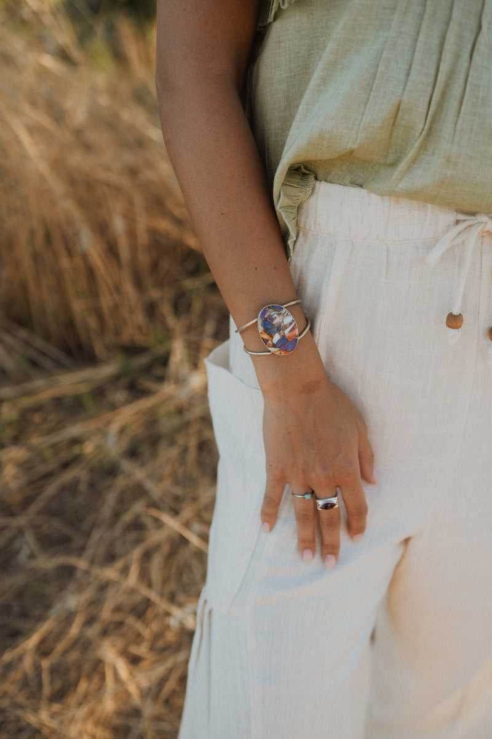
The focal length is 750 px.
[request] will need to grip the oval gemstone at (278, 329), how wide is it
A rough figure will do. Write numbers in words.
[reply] Three centimetres
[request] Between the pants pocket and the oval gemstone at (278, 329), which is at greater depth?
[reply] The pants pocket
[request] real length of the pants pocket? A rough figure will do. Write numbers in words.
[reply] Twenty-five centimetres
